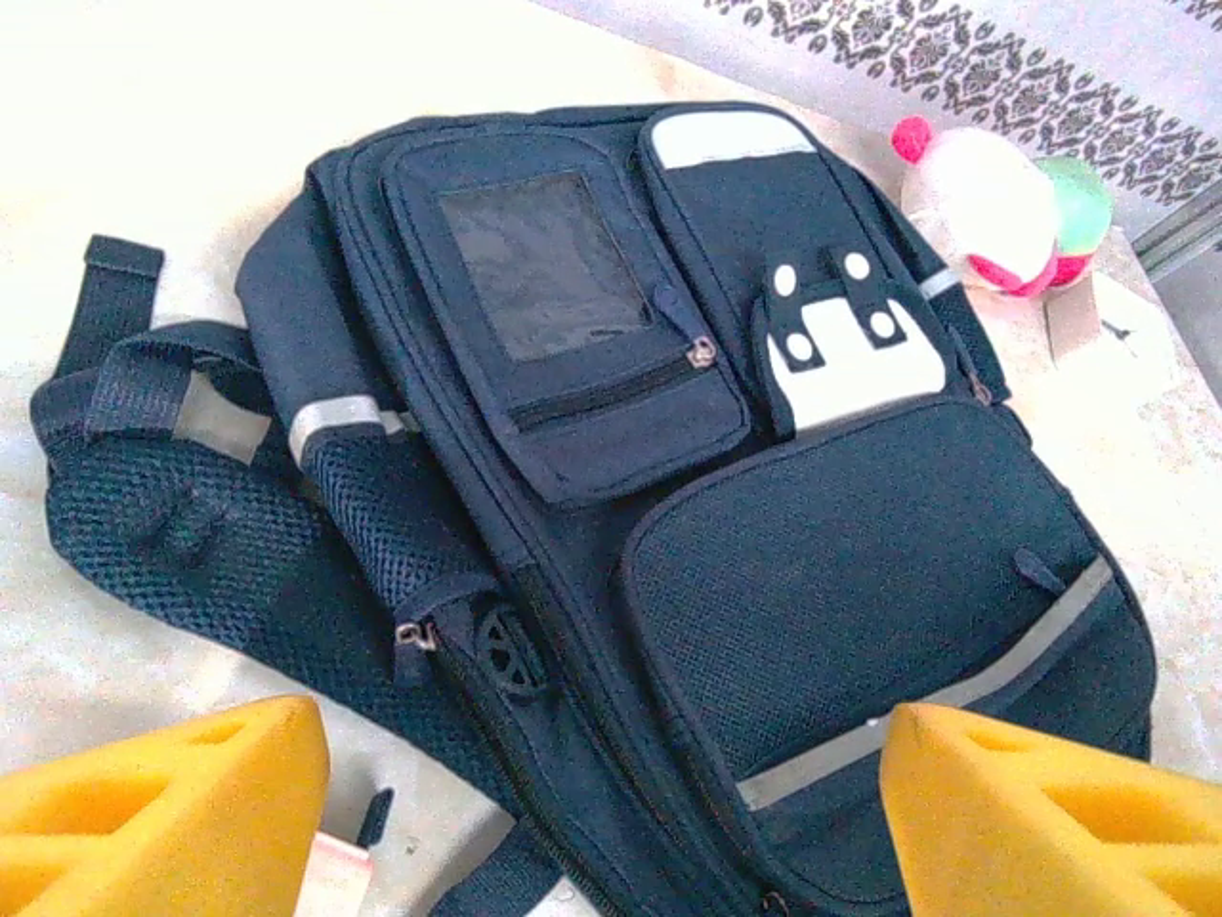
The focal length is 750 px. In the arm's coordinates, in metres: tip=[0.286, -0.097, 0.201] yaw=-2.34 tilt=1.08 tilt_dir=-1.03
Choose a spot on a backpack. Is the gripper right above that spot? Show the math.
Backpack: at (663, 486)
Where the gripper would land: (376, 840)
Offset right in the image ≈ 0.092 m
Offset up in the image ≈ 0.132 m
Image right, in the arm's axes = (cos(yaw), sin(yaw)) = (cos(-2.34), sin(-2.34)) = (-0.696, -0.718)
Image up, in the arm's axes = (-sin(yaw), cos(yaw)) = (0.718, -0.696)
Move = offset right × image right + offset up × image up = 0.092 × (-0.696, -0.718) + 0.132 × (0.718, -0.696) = (0.031, -0.158) m
New position = tip + move = (0.286, -0.097) + (0.031, -0.158) = (0.317, -0.255) m
Length of the move = √(0.031² + (-0.158)²) = 0.161 m
Lined up (within 0.02 m)? 0.161 ≥ 0.02, so no
